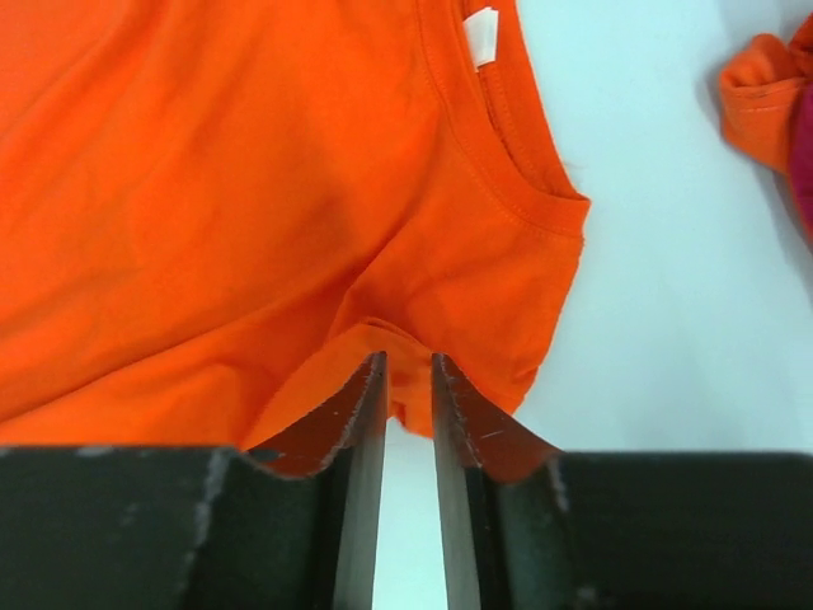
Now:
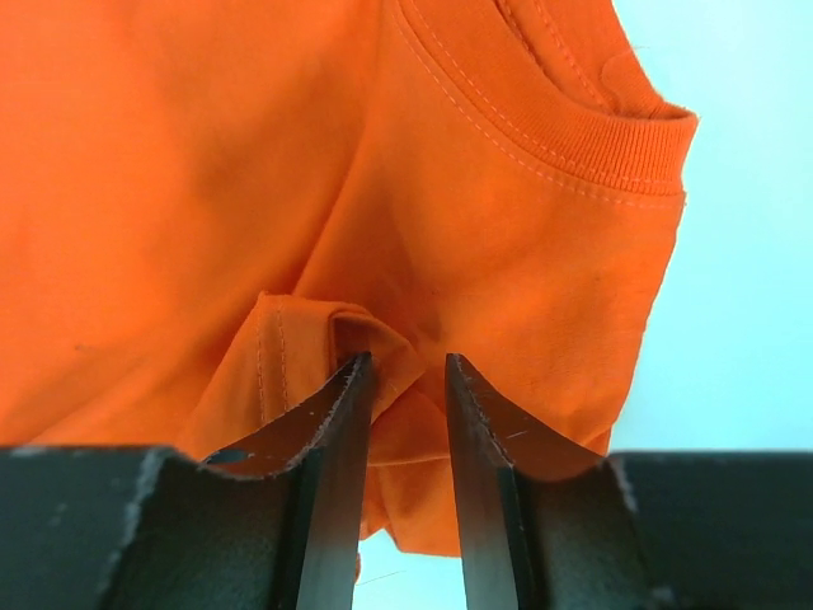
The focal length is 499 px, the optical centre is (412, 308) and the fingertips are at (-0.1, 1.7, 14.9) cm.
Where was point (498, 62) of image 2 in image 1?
[499, 164]
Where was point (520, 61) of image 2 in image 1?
[506, 162]
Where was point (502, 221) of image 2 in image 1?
[488, 242]
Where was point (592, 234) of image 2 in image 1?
[534, 254]
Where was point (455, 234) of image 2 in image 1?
[461, 246]
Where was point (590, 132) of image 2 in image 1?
[537, 202]
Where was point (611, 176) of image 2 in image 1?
[546, 224]
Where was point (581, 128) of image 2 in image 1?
[533, 199]
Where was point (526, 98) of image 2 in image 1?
[511, 182]
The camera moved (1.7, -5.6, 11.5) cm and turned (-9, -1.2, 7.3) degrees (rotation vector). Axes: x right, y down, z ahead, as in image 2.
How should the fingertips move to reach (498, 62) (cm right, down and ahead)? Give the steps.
Same point in image 1: (499, 164)
Lens distortion: small
Corrected for the turn = (499, 164) rotated by (9, 1.2, -7.3) degrees = (490, 62)
Shift in x = 490 − 498 = -8 px, too small to triangulate
Estimated depth ≈ 13.6 cm
Right of the camera = (x − centre x) × depth ÷ focal length = (498 − 412) × 13.6 ÷ 499 = 2.3 cm
Down from the camera = (y − centre y) × depth ÷ focal length = (62 − 308) × 13.6 ÷ 499 = -6.7 cm
From the fingertips = (right, down, depth) − fingertips = (2.3, -6.7, 13.6) − (-0.1, 1.7, 14.9) = (2.4, -8.4, -1.3) cm
Between the fingers? no
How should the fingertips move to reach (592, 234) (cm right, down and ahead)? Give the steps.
Same point in image 1: (534, 254)
Lens distortion: small
Corrected for the turn = (534, 254) rotated by (9, 1.2, -7.3) degrees = (536, 156)
Shift in y = 156 − 234 = -78 px
Pixels from centre = 156 − 308 = -152 px
Depth = (focal length × move down − pixels from centre × move ahead) ÷ shift = (499 × (-5.6) − (-152) × 11.5) ÷ (-78) = (-2794.4 − (-1748)) ÷ (-78) = -1046.4 ÷ (-78) = 13.4 cm
Right of the camera = (x − centre x) × depth ÷ focal length = (592 − 412) × 13.4 ÷ 499 = 4.8 cm
Down from the camera = (y − centre y) × depth ÷ focal length = (234 − 308) × 13.4 ÷ 499 = -2.0 cm
From the fingertips = (right, down, depth) − fingertips = (4.8, -2.0, 13.4) − (-0.1, 1.7, 14.9) = (4.9, -3.7, -1.5) cm
Between the fingers? no
